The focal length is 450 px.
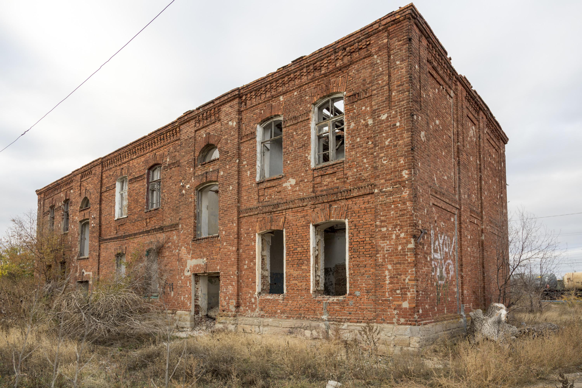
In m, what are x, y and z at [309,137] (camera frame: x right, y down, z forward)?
(0.50, -1.49, 11.84)

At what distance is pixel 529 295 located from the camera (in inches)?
671

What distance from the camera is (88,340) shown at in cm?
1198

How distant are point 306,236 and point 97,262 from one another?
41.3 ft

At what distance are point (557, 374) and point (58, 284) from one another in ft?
39.0

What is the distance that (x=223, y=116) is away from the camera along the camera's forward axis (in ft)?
47.9

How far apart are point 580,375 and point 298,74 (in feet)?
30.4

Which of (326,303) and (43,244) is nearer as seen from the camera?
(326,303)

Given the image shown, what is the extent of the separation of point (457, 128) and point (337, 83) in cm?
395

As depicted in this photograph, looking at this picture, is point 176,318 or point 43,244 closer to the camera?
point 176,318

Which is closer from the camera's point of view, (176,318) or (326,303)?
(326,303)

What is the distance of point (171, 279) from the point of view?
617 inches

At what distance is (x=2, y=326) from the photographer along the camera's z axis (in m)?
12.7

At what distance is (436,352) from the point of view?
935 centimetres

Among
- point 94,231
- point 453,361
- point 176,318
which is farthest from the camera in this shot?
point 94,231

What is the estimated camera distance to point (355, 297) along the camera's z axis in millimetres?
10219

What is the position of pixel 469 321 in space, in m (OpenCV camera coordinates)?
(4.79, 3.41, 11.95)

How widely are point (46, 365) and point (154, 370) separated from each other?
243 cm

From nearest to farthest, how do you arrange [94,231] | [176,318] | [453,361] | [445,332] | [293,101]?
1. [453,361]
2. [445,332]
3. [293,101]
4. [176,318]
5. [94,231]

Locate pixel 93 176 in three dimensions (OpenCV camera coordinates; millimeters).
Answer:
(-9539, -865, 21531)

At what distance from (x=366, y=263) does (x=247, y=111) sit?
6270mm

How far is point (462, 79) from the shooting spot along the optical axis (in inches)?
527

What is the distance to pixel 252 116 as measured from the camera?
13.6 meters
